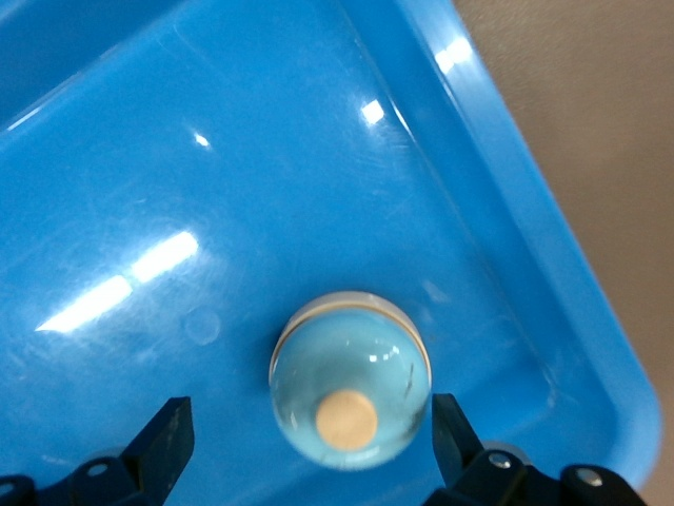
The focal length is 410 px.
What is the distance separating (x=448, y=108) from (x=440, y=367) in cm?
10.6

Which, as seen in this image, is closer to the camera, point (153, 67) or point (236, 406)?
point (153, 67)

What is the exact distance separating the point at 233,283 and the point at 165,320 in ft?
0.114

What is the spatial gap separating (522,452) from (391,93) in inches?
6.13

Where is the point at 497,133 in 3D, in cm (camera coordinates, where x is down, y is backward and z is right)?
(-3.9, -13.1, 5.1)

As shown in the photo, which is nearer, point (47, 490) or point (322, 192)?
point (47, 490)

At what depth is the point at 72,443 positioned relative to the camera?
186mm

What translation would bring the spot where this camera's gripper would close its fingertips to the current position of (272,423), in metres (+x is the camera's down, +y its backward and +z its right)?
(0.016, -0.019, -0.019)

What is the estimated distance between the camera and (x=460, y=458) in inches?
4.51

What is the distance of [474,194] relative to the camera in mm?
147

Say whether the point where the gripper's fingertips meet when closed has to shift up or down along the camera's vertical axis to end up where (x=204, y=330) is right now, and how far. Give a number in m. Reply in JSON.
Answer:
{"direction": "up", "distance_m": 0.027}

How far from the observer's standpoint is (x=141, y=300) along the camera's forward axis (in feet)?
0.572

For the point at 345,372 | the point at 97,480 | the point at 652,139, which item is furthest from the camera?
the point at 652,139

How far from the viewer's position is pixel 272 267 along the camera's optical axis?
17.1 centimetres

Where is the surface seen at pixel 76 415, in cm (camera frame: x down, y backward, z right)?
(7.3, -18.4, -12.0)

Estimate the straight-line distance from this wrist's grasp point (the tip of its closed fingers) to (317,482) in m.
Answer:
0.051

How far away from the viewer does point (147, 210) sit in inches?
6.60

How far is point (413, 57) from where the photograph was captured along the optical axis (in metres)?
0.134

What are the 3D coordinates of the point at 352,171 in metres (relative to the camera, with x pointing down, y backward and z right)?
(-0.033, -0.163, 0.005)

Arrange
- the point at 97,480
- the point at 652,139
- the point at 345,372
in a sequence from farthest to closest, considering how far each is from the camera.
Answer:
the point at 652,139 → the point at 345,372 → the point at 97,480

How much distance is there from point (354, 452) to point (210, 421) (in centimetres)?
7.6

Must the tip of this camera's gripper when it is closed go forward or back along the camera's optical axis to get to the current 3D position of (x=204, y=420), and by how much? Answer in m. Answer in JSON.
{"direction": "forward", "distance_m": 0.020}

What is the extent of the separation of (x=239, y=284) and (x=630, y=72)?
0.177 meters

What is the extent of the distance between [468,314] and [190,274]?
0.118 meters

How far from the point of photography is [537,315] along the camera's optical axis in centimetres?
15.4

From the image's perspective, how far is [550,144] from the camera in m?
0.162
